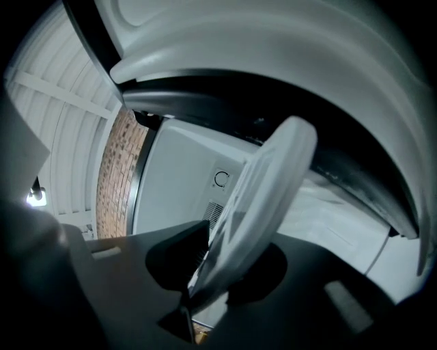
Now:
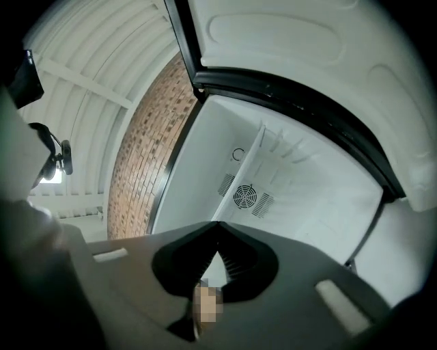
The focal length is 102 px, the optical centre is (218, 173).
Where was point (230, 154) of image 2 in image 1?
[211, 178]
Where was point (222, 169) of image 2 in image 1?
[204, 197]
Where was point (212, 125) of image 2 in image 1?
[177, 161]
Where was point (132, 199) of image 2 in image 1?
[118, 219]
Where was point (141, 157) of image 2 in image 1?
[121, 174]
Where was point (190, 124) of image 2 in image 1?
[141, 168]
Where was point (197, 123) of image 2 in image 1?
[150, 167]
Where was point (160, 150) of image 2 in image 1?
hidden
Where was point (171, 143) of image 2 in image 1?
hidden
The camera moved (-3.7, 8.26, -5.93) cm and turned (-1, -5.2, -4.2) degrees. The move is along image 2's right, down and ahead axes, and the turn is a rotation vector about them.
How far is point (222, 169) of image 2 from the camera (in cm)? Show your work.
In image 1: (204, 197)
Lens distortion: small
Corrected for the turn = (204, 197) rotated by (1, 5.2, 4.2) degrees = (212, 194)
Disparity in y = 194 - 169 = 25 px
Pixels from centre = 194 - 173 = 21 px
Depth = (focal length · move down - pixels from centre · move ahead) / disparity = (102 · 8.26 - 21 · (-5.93)) / 25 = (842.52 - (-124.53)) / 25 = 967.05 / 25 = 38.7 cm
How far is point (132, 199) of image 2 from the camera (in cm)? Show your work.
In image 1: (118, 219)
Lens distortion: too large to triangulate
Estimated depth ≈ 78.7 cm
